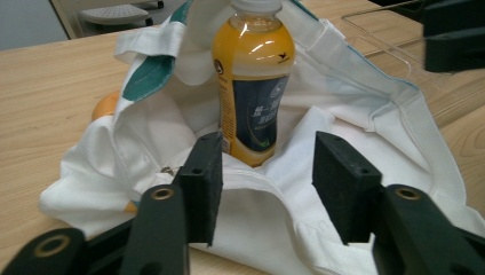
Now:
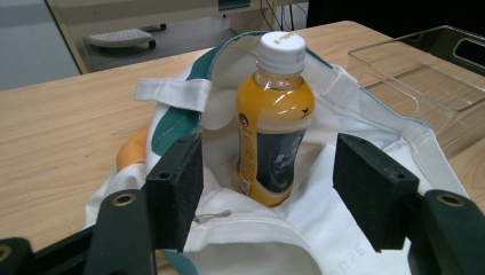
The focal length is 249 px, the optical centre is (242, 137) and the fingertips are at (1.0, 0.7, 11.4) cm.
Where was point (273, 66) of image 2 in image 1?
[247, 3]
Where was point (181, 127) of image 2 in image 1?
[154, 75]
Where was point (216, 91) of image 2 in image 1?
[198, 50]
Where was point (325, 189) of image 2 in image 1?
[307, 148]
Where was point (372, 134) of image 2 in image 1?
[360, 99]
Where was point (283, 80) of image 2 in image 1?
[260, 21]
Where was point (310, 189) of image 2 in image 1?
[292, 148]
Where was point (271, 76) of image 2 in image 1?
[247, 15]
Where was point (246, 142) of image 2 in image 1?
[223, 94]
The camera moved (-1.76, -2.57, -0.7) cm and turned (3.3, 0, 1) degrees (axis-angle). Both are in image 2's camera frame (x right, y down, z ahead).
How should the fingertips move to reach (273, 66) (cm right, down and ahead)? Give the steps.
In image 1: (247, 3)
Lens distortion: small
Without the rotation = (247, 3) rotated by (-3.3, 0, -1) degrees = (245, 21)
Parallax in y = 21 − 66 = -45 px
Pixels from centre = 21 − 137 = -116 px
Depth = (focal length × move down − pixels from centre × move ahead) ÷ parallax = (249 × (-2.57) − (-116) × (-0.7)) ÷ (-45) = (-639.93 − 81.2) ÷ (-45) = -721.13 ÷ (-45) = 16.0 cm
Right of the camera = (x − centre x) × depth ÷ focal length = (273 − 242) × 16.0 ÷ 249 = 2.0 cm
Down from the camera = (y − centre y) × depth ÷ focal length = (66 − 137) × 16.0 ÷ 249 = -4.6 cm
From the fingertips = (right, down, depth) − fingertips = (2.0, -4.6, 16.0) − (1.0, 0.7, 11.4) = (1.0, -5.3, 4.6) cm
Between the fingers? no
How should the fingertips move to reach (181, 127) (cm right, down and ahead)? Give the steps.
In image 1: (154, 75)
Lens distortion: small
Without the rotation = (154, 75) rotated by (-3.3, 0, -1) degrees = (154, 92)
Parallax in y = 92 − 127 = -35 px
Pixels from centre = 92 − 137 = -45 px
Depth = (focal length × move down − pixels from centre × move ahead) ÷ parallax = (249 × (-2.57) − (-45) × (-0.7)) ÷ (-35) = (-639.93 − 31.5) ÷ (-35) = -671.43 ÷ (-35) = 19.2 cm
Right of the camera = (x − centre x) × depth ÷ focal length = (181 − 242) × 19.2 ÷ 249 = -4.7 cm
Down from the camera = (y − centre y) × depth ÷ focal length = (127 − 137) × 19.2 ÷ 249 = -0.8 cm
From the fingertips = (right, down, depth) − fingertips = (-4.7, -0.8, 19.2) − (1.0, 0.7, 11.4) = (-5.7, -1.5, 7.8) cm
Between the fingers? no
